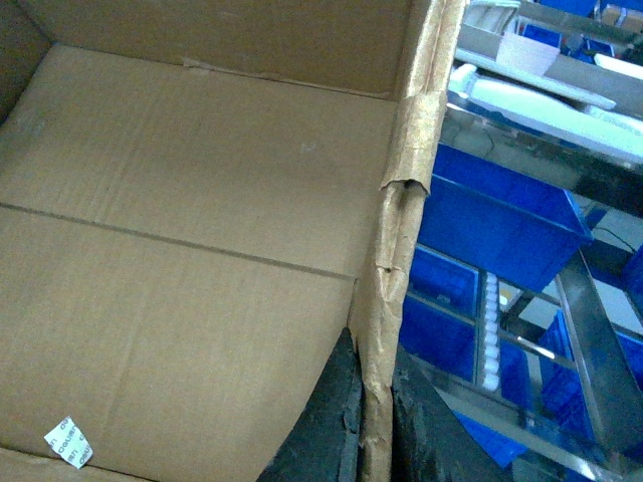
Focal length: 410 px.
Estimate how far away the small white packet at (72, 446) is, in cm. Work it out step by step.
Actual span ≈ 2.8 cm
Opposite edges: (55, 427), (86, 461)
Span in pixels = √((86 - 55)² + (461 - 427)²) = 46 px
Depth = focal length · actual span / span in pixels = 410 · 2.8 / 46 = 25.0 cm
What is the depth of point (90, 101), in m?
0.322
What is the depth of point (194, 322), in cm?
25.9
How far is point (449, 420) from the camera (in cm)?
7.1
